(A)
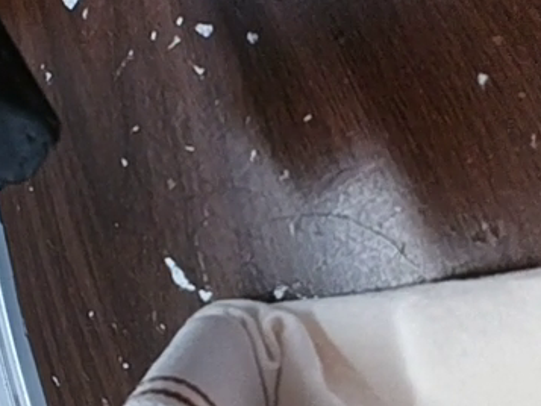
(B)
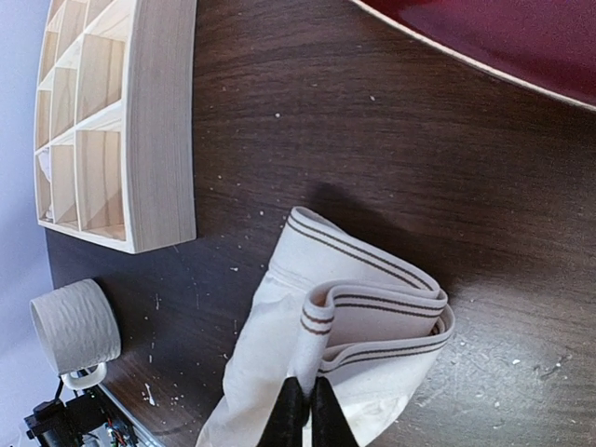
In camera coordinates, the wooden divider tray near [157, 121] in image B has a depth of 7 inches.
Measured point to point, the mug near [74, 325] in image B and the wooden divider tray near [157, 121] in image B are 9 inches apart.
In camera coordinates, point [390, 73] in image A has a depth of 4 inches.
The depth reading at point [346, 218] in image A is 4 inches.
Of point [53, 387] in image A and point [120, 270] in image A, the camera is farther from point [53, 387] in image A.
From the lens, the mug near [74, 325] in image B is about 10 inches away.
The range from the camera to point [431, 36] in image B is 4 inches.
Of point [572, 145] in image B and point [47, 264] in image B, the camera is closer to point [572, 145] in image B.
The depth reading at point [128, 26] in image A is 5 inches.
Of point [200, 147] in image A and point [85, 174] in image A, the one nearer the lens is point [200, 147] in image A.
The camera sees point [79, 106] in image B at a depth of 8 inches.
